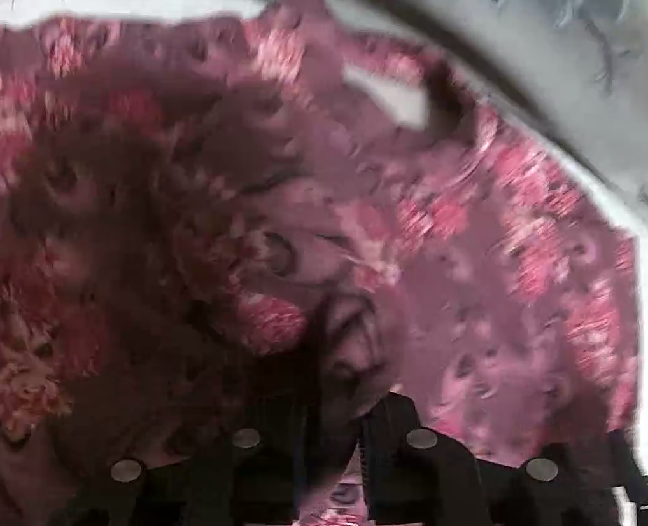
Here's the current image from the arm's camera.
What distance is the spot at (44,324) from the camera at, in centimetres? 10 centimetres.
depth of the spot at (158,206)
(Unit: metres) 0.12 metres.
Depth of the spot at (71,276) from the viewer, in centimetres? 11 centimetres.
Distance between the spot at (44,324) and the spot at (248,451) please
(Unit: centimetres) 9 centimetres.
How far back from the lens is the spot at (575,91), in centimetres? 19 centimetres.
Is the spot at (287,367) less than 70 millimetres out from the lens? No.
